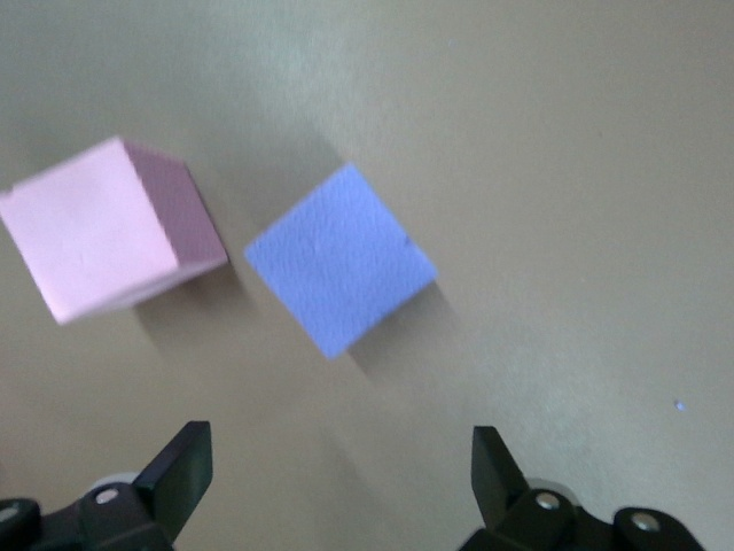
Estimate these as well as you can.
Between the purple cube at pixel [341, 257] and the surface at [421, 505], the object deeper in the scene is the surface at [421, 505].
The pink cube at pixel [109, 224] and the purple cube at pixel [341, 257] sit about 10.0 centimeters from each other.
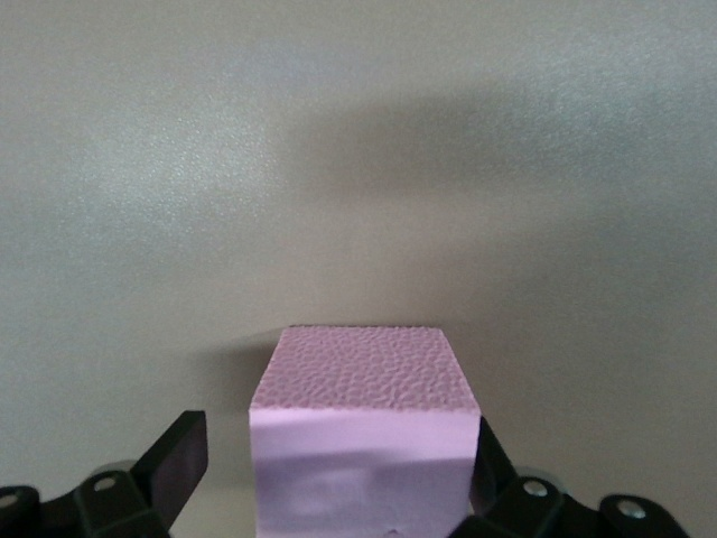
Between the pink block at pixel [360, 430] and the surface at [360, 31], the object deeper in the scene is the surface at [360, 31].
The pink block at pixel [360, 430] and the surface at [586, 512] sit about 5.8 centimeters from each other.
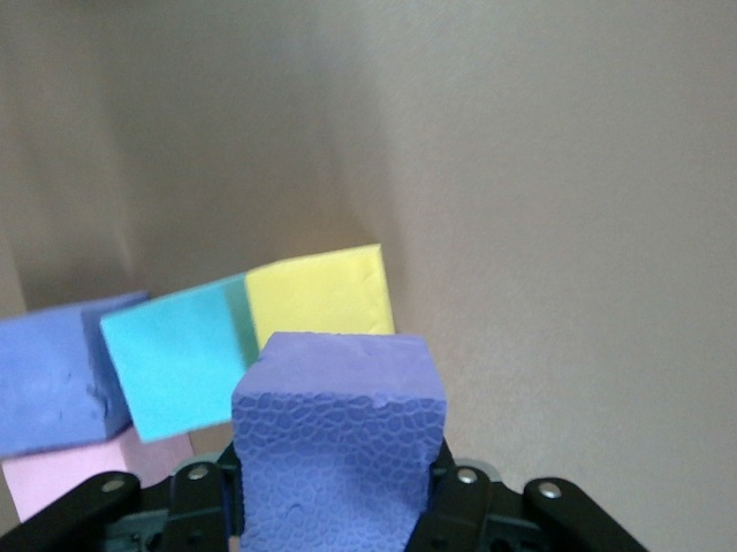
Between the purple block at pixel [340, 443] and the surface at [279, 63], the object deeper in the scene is the surface at [279, 63].
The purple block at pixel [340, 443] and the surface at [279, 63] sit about 20.2 centimeters from each other.
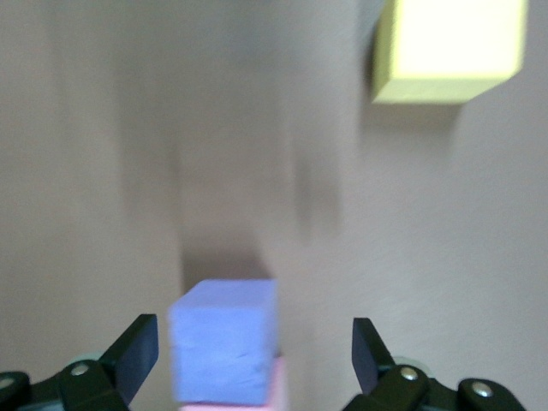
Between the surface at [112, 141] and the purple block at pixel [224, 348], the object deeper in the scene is the surface at [112, 141].
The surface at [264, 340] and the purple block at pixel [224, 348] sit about 2.3 centimeters from each other.
